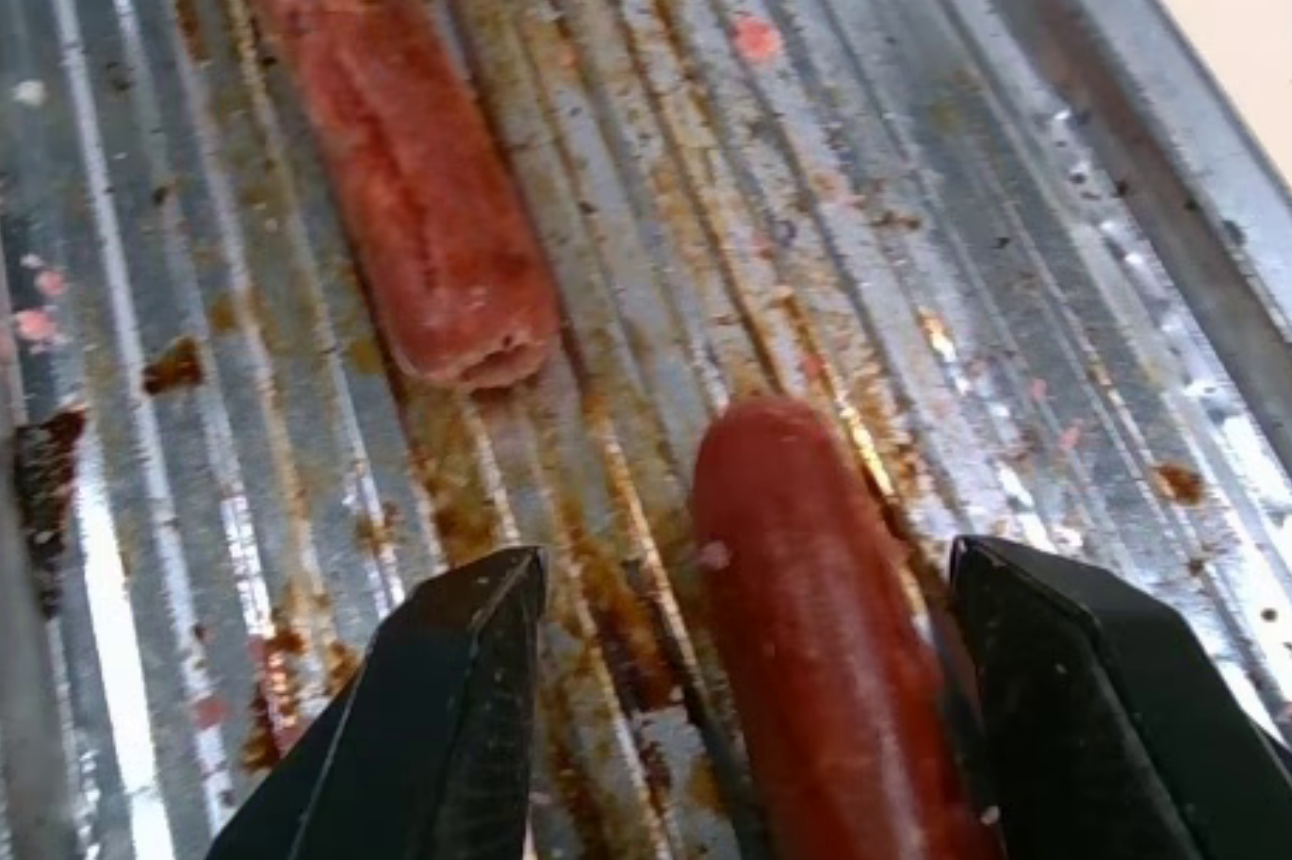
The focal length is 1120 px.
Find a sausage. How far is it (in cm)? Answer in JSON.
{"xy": [431, 210], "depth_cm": 11.0}
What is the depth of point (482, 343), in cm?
11.0
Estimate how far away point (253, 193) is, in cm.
12.9
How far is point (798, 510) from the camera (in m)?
0.102
